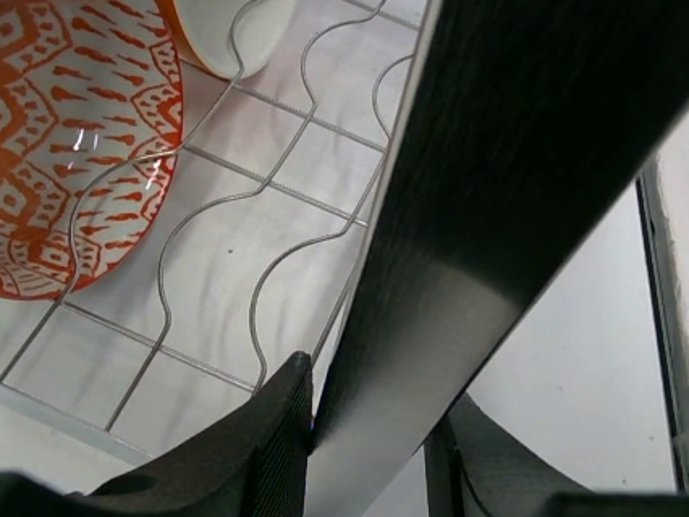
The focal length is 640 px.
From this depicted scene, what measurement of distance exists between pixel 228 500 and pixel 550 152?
5.0 cm

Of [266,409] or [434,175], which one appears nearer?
[434,175]

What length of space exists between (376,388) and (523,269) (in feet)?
0.13

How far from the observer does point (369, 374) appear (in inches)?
3.76

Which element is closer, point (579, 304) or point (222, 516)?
point (222, 516)

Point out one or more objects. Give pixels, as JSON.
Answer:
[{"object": "orange-red patterned bowl", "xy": [26, 97]}]

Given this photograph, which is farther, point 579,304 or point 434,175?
point 579,304

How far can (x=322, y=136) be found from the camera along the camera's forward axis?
13.73 inches

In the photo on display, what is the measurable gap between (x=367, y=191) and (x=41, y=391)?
0.570 ft

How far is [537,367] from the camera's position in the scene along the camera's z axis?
0.961 feet

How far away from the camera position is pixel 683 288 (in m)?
0.32

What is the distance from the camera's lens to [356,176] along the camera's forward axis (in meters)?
0.34

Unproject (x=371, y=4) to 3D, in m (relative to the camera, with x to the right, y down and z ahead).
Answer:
(0.018, -0.162, 0.411)

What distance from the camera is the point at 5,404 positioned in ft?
0.84

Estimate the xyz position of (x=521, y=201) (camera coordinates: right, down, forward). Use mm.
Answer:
(17, -5, 58)

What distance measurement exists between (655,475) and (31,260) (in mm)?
283

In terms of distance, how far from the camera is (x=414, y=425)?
104 millimetres

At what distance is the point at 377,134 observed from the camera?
1.164 ft
